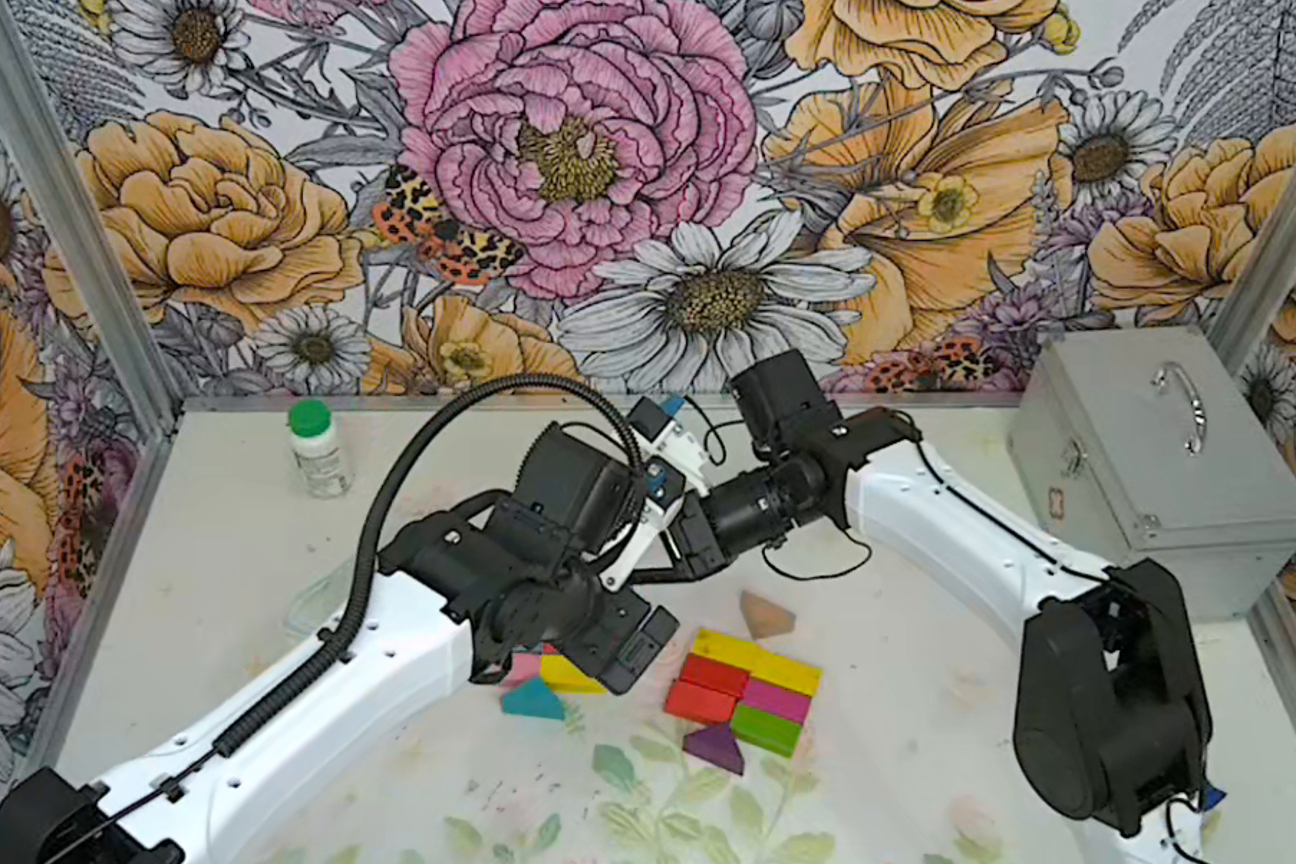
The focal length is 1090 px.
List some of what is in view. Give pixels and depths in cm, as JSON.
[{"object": "natural wood triangle block", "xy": [765, 619], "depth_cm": 103.8}, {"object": "yellow block long", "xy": [767, 666], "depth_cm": 101.3}, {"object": "magenta block", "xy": [765, 695], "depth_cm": 99.3}, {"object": "purple triangle block", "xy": [714, 744], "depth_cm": 95.1}, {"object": "red block", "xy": [721, 678], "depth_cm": 100.4}, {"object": "red block", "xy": [683, 698], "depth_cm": 98.4}]
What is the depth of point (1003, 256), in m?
1.136
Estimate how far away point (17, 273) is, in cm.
100.1
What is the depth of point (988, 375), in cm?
127.3
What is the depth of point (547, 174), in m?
1.053
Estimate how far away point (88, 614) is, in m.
1.120
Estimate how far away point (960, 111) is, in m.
1.008
